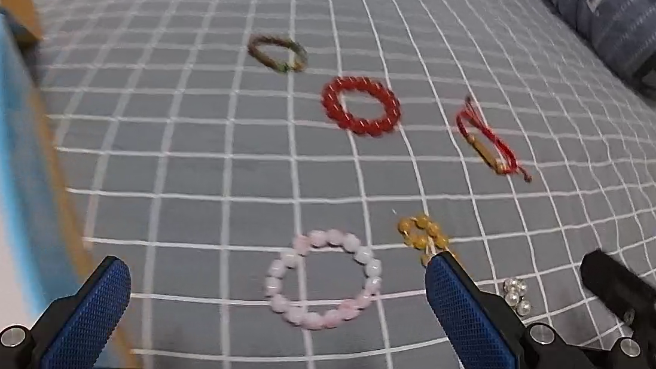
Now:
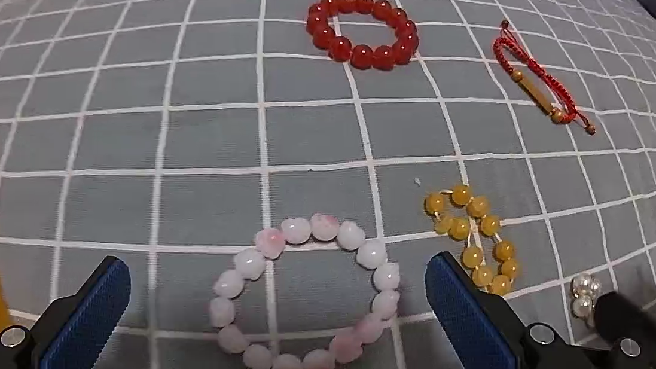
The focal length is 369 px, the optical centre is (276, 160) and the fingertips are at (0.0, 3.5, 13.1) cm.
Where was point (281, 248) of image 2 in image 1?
[308, 249]
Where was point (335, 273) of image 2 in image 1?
[341, 265]
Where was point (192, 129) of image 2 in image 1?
[247, 171]
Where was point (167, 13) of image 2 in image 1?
[218, 81]
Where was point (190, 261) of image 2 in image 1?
[249, 255]
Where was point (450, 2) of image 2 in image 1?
[428, 81]
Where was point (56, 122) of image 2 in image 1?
[141, 158]
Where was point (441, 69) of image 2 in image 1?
[415, 136]
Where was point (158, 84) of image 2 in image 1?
[219, 138]
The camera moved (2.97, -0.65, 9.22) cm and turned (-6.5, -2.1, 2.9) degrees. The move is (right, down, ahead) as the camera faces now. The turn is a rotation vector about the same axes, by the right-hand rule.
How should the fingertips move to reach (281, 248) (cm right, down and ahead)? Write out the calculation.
Match in image 1: (308, 249)
Lens distortion: small
With the camera's turn undone = (308, 249) rotated by (6.5, 2.1, -2.9) degrees = (324, 204)
Shift in y = 204 - 248 = -44 px
Pixels from centre = 204 - 160 = 44 px
Depth = (focal length * move down - pixels from centre * move ahead) / shift = (369 * (-0.65) - 44 * 9.22) / (-44) = (-239.85 - 405.68) / (-44) = -645.53 / (-44) = 14.7 cm
Right of the camera = (x - centre x) * depth / focal length = (281 - 276) * 14.7 / 369 = 0.2 cm
Down from the camera = (y - centre y) * depth / focal length = (248 - 160) * 14.7 / 369 = 3.5 cm
From the fingertips = (right, down, depth) - fingertips = (0.2, 3.5, 14.7) - (0.0, 3.5, 13.1) = (0.2, 0.0, 1.6) cm
Between the fingers? no
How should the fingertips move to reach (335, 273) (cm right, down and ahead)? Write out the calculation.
Match in image 1: (341, 265)
Lens distortion: small
With the camera's turn undone = (341, 265) rotated by (6.5, 2.1, -2.9) degrees = (357, 218)
Shift in y = 218 - 273 = -55 px
Pixels from centre = 218 - 160 = 58 px
Depth = (focal length * move down - pixels from centre * move ahead) / shift = (369 * (-0.65) - 58 * 9.22) / (-55) = (-239.85 - 534.76) / (-55) = -774.61 / (-55) = 14.1 cm
Right of the camera ~ 2.3 cm
Down from the camera ~ 4.5 cm
From the fingertips = (right, down, depth) - fingertips = (2.3, 4.5, 14.1) - (0.0, 3.5, 13.1) = (2.3, 1.0, 1.0) cm
Between the fingers? maybe
